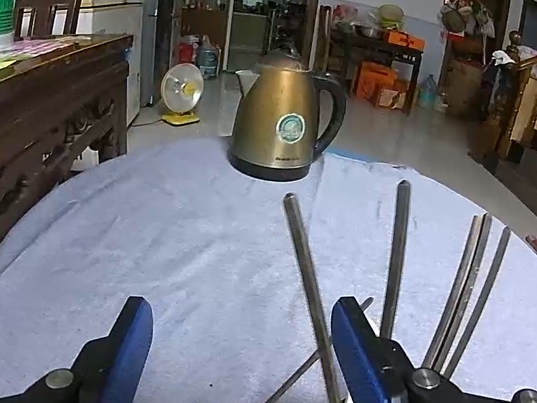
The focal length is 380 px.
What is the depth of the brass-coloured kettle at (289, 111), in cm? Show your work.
Actual size: about 21.7 cm
Edges: (283, 180), (294, 58)
Size in the image = sqrt((294 - 283)^2 + (180 - 58)^2) = 122 px
Distance from the camera = focal length * actual size / size in the image = 380 * 21.7 / 122 = 67.6 cm
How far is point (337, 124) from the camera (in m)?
0.73
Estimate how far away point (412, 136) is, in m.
3.22
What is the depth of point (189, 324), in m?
0.38
